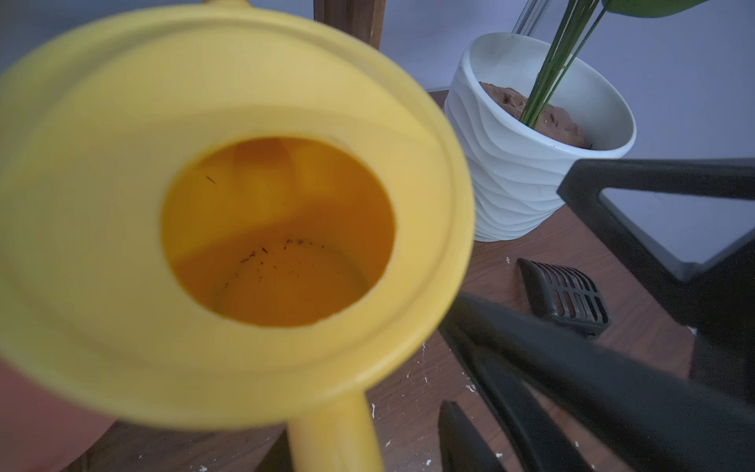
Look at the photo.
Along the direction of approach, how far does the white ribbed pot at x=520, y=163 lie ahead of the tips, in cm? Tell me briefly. 20.7 centimetres more.
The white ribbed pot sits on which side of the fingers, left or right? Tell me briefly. Confirmed: right.
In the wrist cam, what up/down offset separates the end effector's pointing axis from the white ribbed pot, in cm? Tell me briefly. 3.8 centimetres up in the tool frame.
